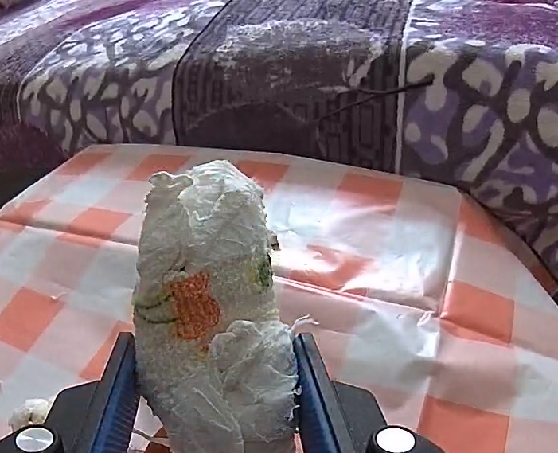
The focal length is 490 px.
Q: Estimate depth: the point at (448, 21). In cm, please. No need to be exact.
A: Roughly 52 centimeters.
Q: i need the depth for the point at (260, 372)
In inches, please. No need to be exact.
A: Roughly 4 inches.
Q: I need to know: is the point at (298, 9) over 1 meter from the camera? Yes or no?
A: No.
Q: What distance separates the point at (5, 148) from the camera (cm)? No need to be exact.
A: Roughly 70 centimeters.
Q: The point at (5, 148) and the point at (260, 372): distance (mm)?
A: Roughly 755 millimeters.
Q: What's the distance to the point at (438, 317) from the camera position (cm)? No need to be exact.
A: Roughly 32 centimeters.
